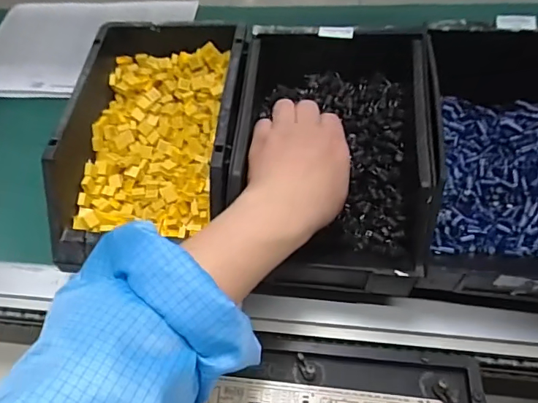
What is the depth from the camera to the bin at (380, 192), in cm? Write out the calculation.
Edges: (361, 31), (361, 302)
Actual size parallel to the image plane ≈ 23.7 cm
Size in pixels = 302 - 31 = 271 px
Focal length ≈ 460 px
Depth = focal length · actual size / size in pixels = 460 · 23.7 / 271 = 40.2 cm
